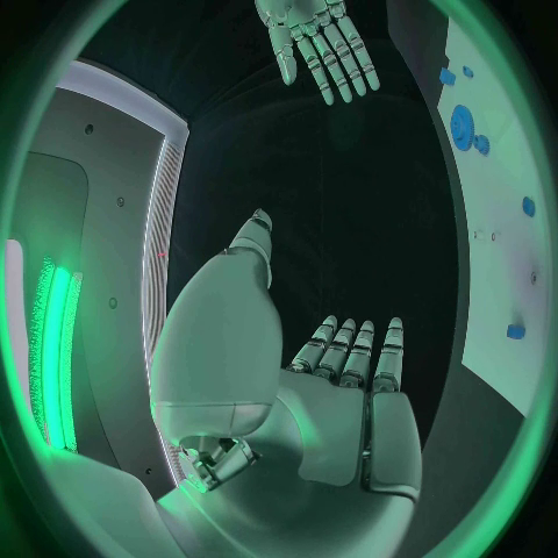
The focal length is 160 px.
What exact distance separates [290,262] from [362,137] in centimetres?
54.2

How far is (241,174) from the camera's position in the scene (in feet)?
2.63

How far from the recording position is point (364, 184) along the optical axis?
526 mm

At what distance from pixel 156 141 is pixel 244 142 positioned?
3.202ft

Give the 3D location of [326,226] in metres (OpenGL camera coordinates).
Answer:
(0.172, 0.166, -0.592)

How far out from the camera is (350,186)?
55.1 cm

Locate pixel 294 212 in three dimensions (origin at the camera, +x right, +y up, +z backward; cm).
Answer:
(5.5, 22.8, -65.2)

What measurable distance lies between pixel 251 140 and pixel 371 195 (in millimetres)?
711

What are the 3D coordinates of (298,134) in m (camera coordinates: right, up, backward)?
(0.081, 0.573, -0.660)

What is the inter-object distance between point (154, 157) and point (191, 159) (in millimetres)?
366

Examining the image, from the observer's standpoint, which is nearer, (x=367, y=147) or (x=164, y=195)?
(x=367, y=147)

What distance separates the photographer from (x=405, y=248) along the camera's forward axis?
458 mm

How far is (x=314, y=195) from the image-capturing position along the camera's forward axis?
0.61 m

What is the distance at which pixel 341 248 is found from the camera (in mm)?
564

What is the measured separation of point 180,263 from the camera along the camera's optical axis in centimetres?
100.1

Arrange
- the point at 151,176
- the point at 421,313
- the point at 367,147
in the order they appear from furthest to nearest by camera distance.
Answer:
the point at 151,176, the point at 367,147, the point at 421,313

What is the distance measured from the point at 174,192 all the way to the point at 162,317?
860 millimetres

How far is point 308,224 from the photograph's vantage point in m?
0.62

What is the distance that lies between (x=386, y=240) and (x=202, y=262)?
0.93m

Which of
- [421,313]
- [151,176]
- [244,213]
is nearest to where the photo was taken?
[421,313]

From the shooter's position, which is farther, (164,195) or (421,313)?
(164,195)

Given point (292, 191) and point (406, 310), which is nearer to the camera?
point (406, 310)

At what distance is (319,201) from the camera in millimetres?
606
